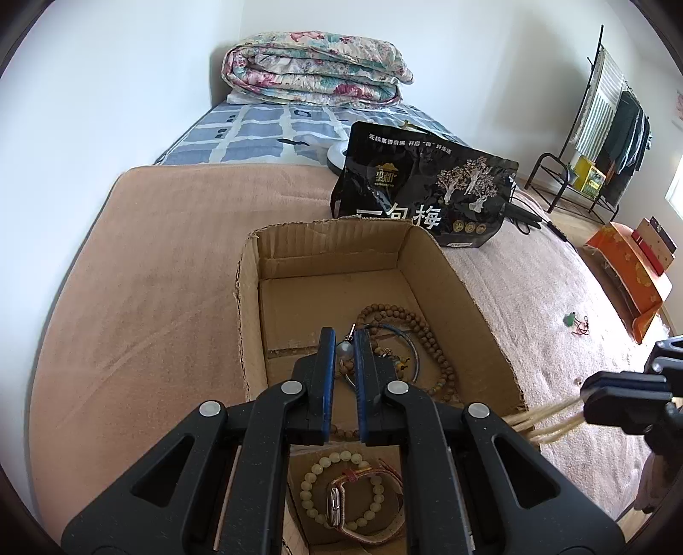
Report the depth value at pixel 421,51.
roughly 108.5 cm
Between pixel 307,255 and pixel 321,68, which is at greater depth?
pixel 321,68
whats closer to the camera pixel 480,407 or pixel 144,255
pixel 480,407
